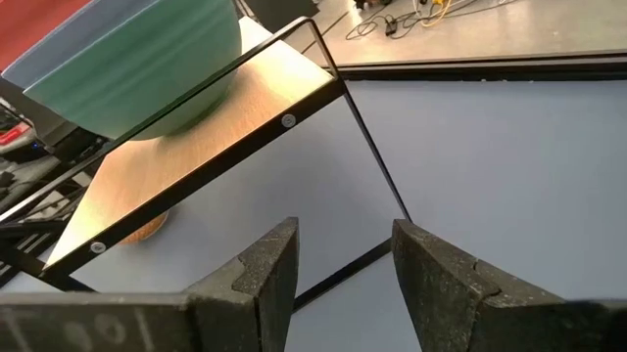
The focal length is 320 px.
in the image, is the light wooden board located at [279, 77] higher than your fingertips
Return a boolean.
True.

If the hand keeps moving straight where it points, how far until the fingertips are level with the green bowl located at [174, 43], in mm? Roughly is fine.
About 102 mm, forward only.

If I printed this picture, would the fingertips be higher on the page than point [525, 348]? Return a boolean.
True.

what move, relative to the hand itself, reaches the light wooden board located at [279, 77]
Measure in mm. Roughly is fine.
Should be 39 mm left, 43 mm up and 140 mm forward.

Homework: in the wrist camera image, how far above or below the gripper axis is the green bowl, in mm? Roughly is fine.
Should be 65 mm up.

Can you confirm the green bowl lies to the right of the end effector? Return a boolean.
False

